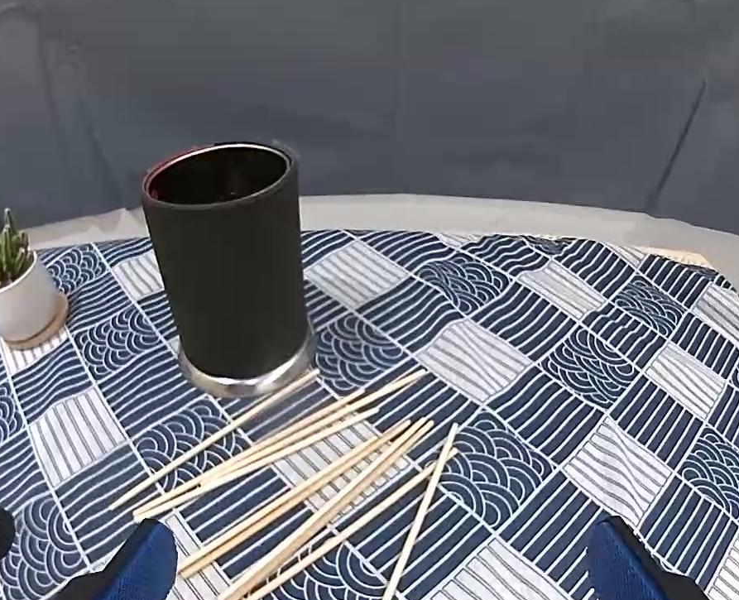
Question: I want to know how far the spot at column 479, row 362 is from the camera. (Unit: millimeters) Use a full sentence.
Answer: The range from the camera to the spot at column 479, row 362 is 413 millimeters.

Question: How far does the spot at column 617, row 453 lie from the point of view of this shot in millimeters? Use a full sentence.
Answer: The distance from the camera to the spot at column 617, row 453 comes out to 343 millimeters.

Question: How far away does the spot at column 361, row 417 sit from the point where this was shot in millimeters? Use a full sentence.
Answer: The z-distance from the camera to the spot at column 361, row 417 is 371 millimeters.

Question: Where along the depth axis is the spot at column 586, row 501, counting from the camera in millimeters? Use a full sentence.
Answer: Looking through the camera, the spot at column 586, row 501 is about 318 millimeters away.

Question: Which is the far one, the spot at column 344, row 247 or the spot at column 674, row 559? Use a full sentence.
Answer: In terms of distance to the camera, between the spot at column 344, row 247 and the spot at column 674, row 559 the larger belongs to the spot at column 344, row 247.

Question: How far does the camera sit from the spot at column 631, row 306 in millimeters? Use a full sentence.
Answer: The spot at column 631, row 306 has a depth from the camera of 487 millimeters.

